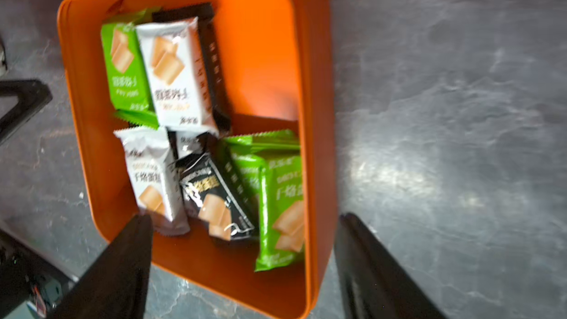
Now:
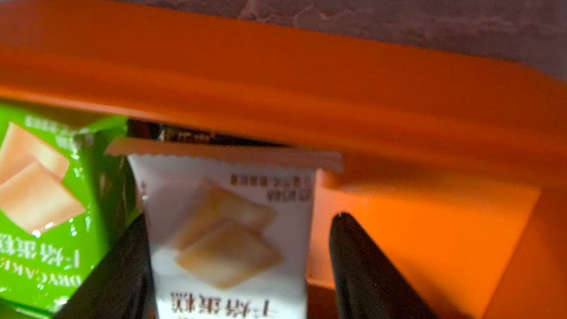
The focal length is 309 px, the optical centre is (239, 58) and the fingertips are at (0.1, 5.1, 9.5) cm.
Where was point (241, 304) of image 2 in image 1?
[177, 92]
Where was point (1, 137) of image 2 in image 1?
[112, 34]
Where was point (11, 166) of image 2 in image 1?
[115, 46]
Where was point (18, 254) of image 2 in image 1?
[119, 84]
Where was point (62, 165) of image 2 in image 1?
[127, 40]
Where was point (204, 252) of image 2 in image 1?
[160, 67]
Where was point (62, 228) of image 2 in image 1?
[129, 68]
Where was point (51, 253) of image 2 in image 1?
[128, 81]
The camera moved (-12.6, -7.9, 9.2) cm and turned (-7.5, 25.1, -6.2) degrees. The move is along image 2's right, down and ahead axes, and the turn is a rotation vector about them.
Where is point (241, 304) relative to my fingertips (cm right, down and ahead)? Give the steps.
In image 1: (177, 92)
Lens distortion: small
Without the rotation = (177, 92) rotated by (7.5, -25.1, 6.2) degrees = (10, 37)
Shift in y = 37 − 304 = -267 px
Pixels from centre = 37 − 58 = -21 px
Depth = (focal length × move down − pixels from centre × move ahead) / shift = (309 × (-7.9) − (-21) × 9.2) / (-267) = (-2441.1 − (-193.2)) / (-267) = -2247.9 / (-267) = 8.4 cm
Right of the camera ≈ 0.1 cm
Down from the camera ≈ 6.2 cm
From the fingertips = (right, down, depth) − fingertips = (0.1, 6.2, 8.4) − (0.1, 5.1, 9.5) = (0.0, 1.1, -1.1) cm
If I closed now, would that point be between the fingertips? yes
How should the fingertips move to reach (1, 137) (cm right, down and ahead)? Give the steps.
In image 1: (112, 34)
Lens distortion: small
Without the rotation = (112, 34) rotated by (7.5, -25.1, 6.2) degrees = (-97, -53)
Shift in y = -53 − 137 = -190 px
Pixels from centre = -53 − 58 = -111 px
Depth = (focal length × move down − pixels from centre × move ahead) / shift = (309 × (-7.9) − (-111) × 9.2) / (-190) = (-2441.1 − (-1021.2)) / (-190) = -1419.9 / (-190) = 7.5 cm
Right of the camera = (x − centre x) × depth / focal length = (1 − 239) × 7.5 / 309 = -5.8 cm
Down from the camera = (y − centre y) × depth / focal length = (137 − 58) × 7.5 / 309 = 1.9 cm
From the fingertips = (right, down, depth) − fingertips = (-5.8, 1.9, 7.5) − (0.1, 5.1, 9.5) = (-5.9, -3.2, -2.0) cm
If I closed now, would that point be between the fingertips? no
